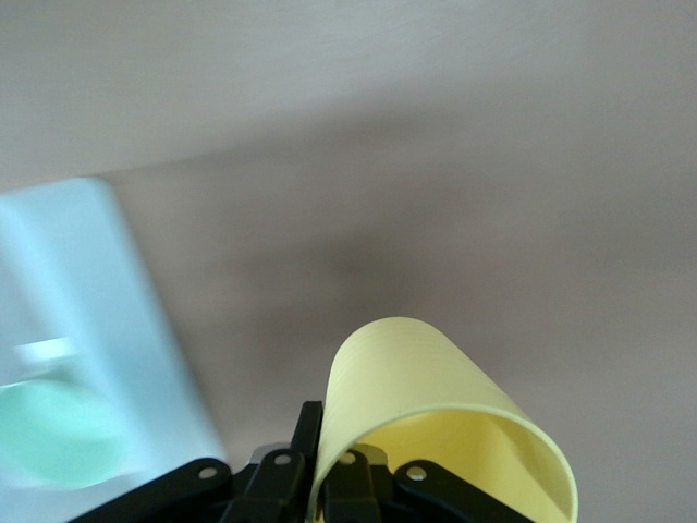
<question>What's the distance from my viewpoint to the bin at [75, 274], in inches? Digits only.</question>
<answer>13.2</answer>
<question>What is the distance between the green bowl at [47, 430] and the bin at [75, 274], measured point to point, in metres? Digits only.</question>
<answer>0.163</answer>
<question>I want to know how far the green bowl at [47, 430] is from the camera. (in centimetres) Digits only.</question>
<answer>38.4</answer>
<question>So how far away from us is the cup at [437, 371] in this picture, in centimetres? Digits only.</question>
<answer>13.0</answer>
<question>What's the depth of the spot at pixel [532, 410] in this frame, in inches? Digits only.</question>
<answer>15.6</answer>
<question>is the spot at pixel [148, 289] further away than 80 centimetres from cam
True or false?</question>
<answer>false</answer>
